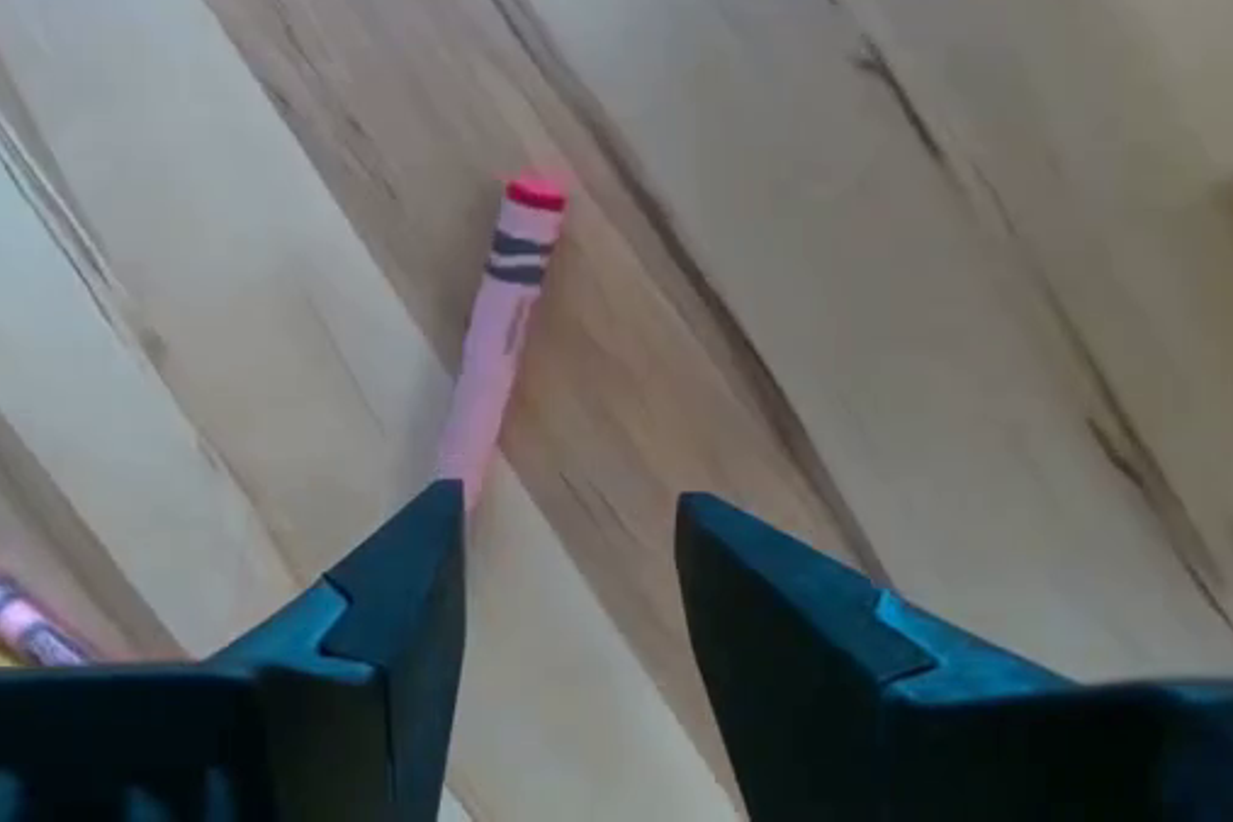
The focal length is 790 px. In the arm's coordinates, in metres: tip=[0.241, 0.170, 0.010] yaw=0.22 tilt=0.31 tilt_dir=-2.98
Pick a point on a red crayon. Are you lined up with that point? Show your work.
Red crayon: pixel (497, 336)
Going straight down, the gripper lands at: (619, 463)
Error right in the picture ≈ -0.019 m
Error up in the picture ≈ 0.021 m
Picture right, in the arm's axes = (cos(yaw), sin(yaw)) = (cos(0.22), sin(0.22)) = (0.976, 0.218)
Picture up, in the arm's axes = (-sin(yaw), cos(yaw)) = (-0.218, 0.976)
Move = error right × picture right + error up × picture up = -0.019 × (0.976, 0.218) + 0.021 × (-0.218, 0.976) = (-0.023, 0.016) m
Goal = tip + move = (0.241, 0.170) + (-0.023, 0.016) = (0.218, 0.186) m
Length of the move = √((-0.023)² + 0.016²) = 0.028 m
Lined up (within 0.02 m)? 0.028 ≥ 0.02, so no
